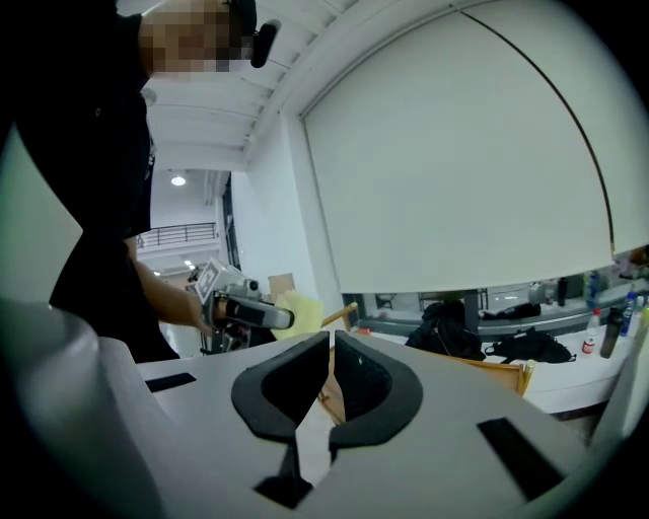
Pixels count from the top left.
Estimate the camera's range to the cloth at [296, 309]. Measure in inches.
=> 7.5 in
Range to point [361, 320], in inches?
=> 50.0 in
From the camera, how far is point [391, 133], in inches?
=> 28.6 in
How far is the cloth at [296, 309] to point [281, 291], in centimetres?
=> 147.3 cm
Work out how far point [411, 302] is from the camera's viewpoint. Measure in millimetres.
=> 1675 mm
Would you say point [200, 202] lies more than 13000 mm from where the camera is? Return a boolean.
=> false
